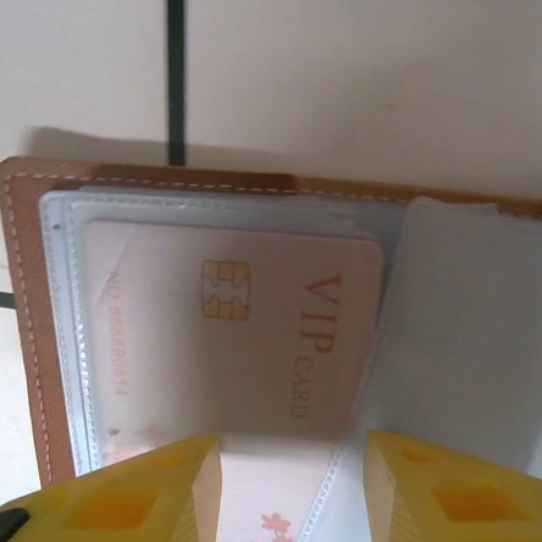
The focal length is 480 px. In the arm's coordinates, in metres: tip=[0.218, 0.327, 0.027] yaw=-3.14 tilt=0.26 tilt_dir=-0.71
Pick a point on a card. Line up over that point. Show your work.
Card: pixel (234, 335)
Spot straight below the gripper: (299, 436)
Gap right in the image ≈ -0.012 m
Gap up in the image ≈ 0.023 m
Image right, in the arm's axes = (cos(yaw), sin(yaw)) = (cos(-3.14), sin(-3.14)) = (-1.000, -0.002)
Image up, in the arm's axes = (-sin(yaw), cos(yaw)) = (0.002, -1.000)
Move = gap right × image right + gap up × image up = -0.012 × (-1.000, -0.002) + 0.023 × (0.002, -1.000) = (0.012, -0.023) m
New position = tip + move = (0.218, 0.327) + (0.012, -0.023) = (0.230, 0.304) m
Distance to move = √(0.012² + (-0.023)²) = 0.026 m
Lined up before moving (within 0.02 m)? 0.026 ≥ 0.02, so no
